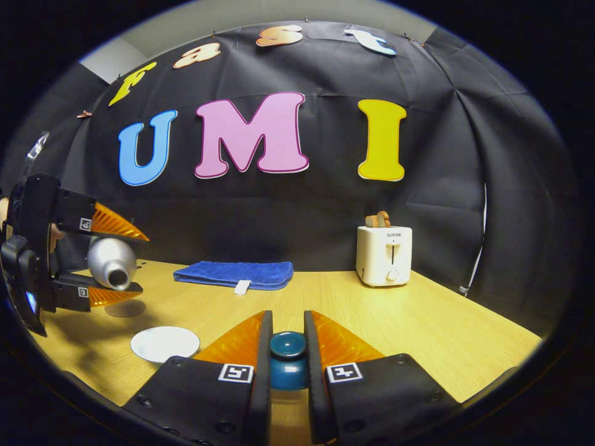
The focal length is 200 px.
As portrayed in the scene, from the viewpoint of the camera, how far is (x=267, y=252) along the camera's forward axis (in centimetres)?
69.0

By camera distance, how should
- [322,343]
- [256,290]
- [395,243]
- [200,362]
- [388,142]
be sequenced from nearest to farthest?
[200,362] < [322,343] < [395,243] < [256,290] < [388,142]

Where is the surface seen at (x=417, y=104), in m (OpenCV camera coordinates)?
(0.445, -0.490, 0.500)

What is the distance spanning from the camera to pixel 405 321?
0.911 feet

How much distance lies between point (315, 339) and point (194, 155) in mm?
737

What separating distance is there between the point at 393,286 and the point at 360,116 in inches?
23.73

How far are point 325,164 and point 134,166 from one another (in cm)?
78.1

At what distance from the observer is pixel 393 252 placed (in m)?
0.451

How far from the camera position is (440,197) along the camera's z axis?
0.544 metres

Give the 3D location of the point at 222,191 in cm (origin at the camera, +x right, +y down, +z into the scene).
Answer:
(-25.6, -12.4, 64.2)

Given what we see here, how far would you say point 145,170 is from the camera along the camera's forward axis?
23.96 inches

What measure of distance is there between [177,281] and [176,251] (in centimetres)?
23.3

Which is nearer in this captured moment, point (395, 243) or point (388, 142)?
point (395, 243)

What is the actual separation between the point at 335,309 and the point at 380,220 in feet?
1.073

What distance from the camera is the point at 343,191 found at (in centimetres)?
62.8

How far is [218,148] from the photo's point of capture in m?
0.604

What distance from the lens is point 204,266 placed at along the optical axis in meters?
0.643

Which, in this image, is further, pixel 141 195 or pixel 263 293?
pixel 141 195

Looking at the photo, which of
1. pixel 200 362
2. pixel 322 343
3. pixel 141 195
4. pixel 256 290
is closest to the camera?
pixel 200 362

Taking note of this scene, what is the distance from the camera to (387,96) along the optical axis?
1.671 ft

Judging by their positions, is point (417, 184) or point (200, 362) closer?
point (200, 362)

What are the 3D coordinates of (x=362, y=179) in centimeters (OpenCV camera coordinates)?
(21.3, -16.0, 61.2)

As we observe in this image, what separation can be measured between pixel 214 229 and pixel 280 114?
0.514 metres
